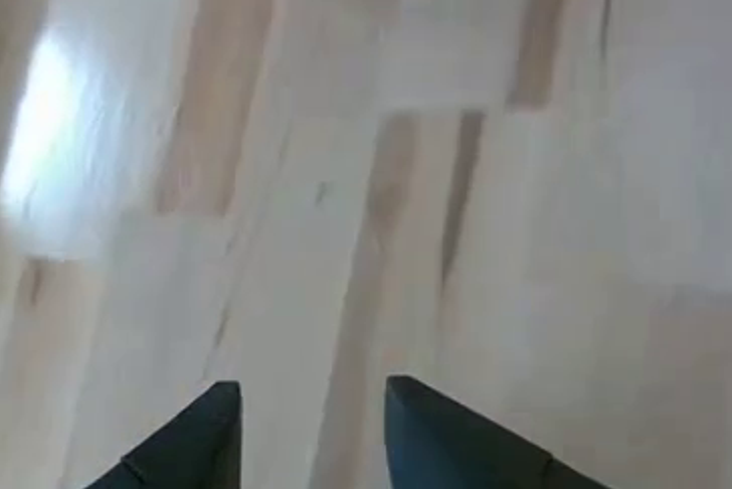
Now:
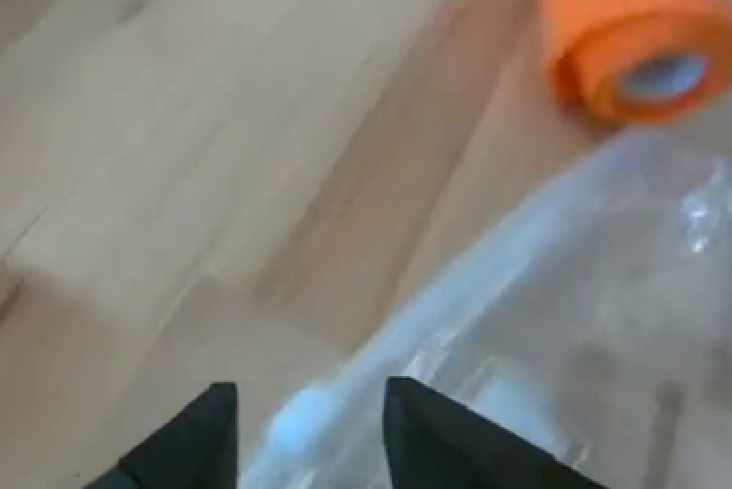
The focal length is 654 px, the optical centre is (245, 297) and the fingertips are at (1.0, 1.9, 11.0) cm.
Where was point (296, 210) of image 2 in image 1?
[171, 113]
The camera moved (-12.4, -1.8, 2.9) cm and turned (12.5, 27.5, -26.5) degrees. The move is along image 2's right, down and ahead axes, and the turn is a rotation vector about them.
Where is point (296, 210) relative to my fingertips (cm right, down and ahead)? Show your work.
Match in image 1: (171, 113)
Lens distortion: small
Corrected for the turn = (171, 113) rotated by (-12.5, -27.5, 26.5) degrees = (-96, 149)
Parallax in x = -96 - 296 = -392 px
Pixels from centre = -96 - 245 = -341 px
Depth = (focal length * move right - pixels from centre * move ahead) / parallax = (654 * (-12.4) - (-341) * 2.9) / (-392) = (-8109.6 - (-988.9)) / (-392) = -7120.7 / (-392) = 18.2 cm
Right of the camera = (x - centre x) * depth / focal length = (296 - 245) * 18.2 / 654 = 1.4 cm
Down from the camera = (y - centre y) * depth / focal length = (210 - 297) * 18.2 / 654 = -2.4 cm
Offset = (right, down, depth) - fingertips = (1.4, -2.4, 18.2) - (1.0, 1.9, 11.0) = (0.4, -4.3, 7.2) cm
Between the fingers? no
